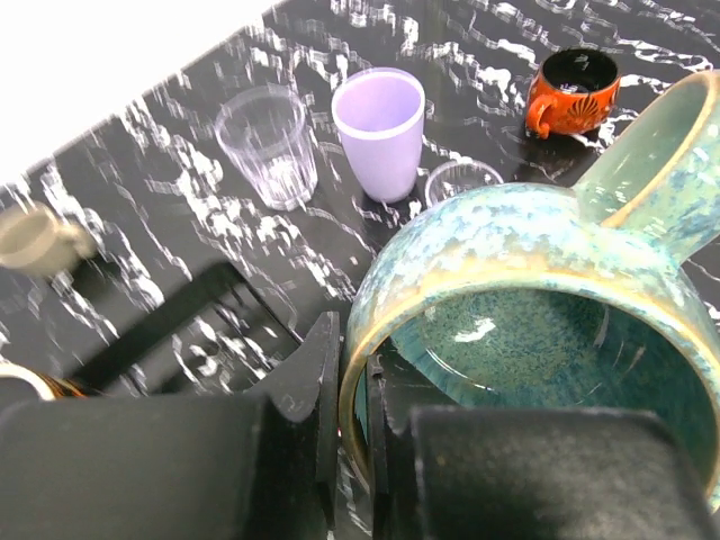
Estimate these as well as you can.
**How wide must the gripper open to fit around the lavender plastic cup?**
roughly 69 mm

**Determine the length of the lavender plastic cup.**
roughly 120 mm

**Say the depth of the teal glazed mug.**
roughly 144 mm

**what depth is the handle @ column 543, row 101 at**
roughly 407 mm

